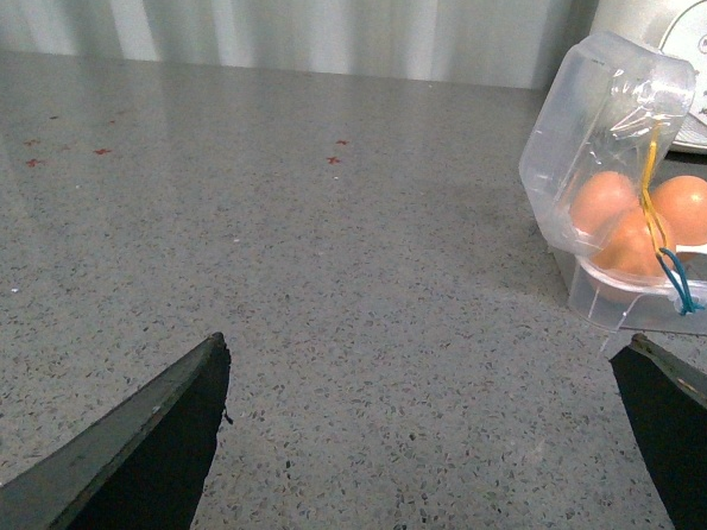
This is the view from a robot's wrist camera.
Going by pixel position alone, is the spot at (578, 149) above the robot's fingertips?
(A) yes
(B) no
(A)

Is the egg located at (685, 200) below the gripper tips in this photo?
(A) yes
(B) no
(B)

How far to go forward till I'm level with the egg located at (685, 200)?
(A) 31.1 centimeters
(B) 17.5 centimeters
(B)

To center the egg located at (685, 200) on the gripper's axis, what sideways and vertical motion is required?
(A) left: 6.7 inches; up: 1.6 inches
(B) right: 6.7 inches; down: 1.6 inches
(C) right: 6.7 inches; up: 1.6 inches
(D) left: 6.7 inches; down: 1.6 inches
(B)

